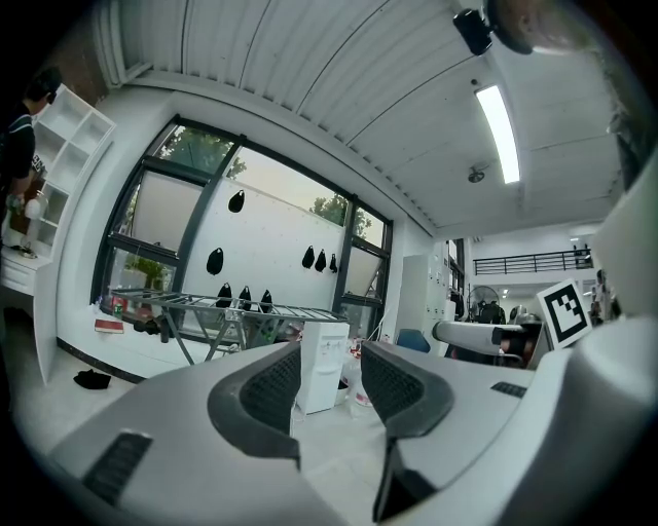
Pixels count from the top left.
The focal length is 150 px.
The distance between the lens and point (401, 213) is 240.8 cm.
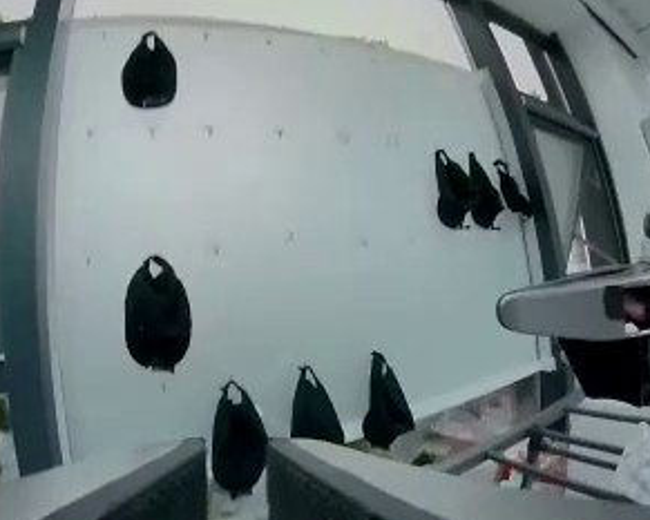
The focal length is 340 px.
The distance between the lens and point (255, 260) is 80.1 cm.
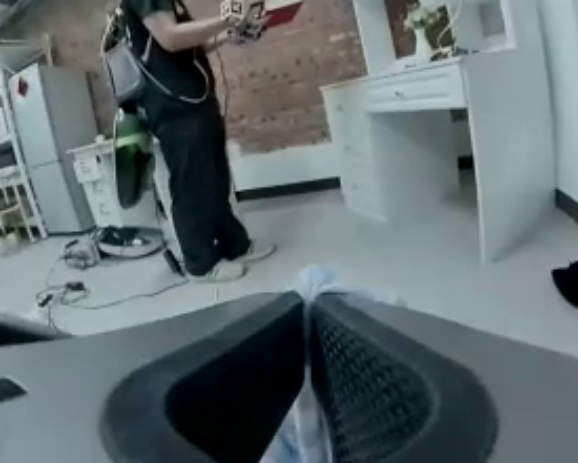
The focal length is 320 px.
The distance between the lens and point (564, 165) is 107.0 cm.
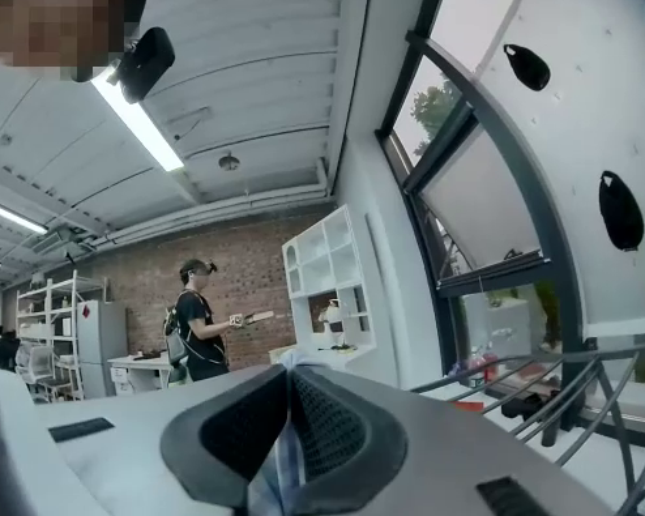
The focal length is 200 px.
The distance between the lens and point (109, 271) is 220.5 cm.
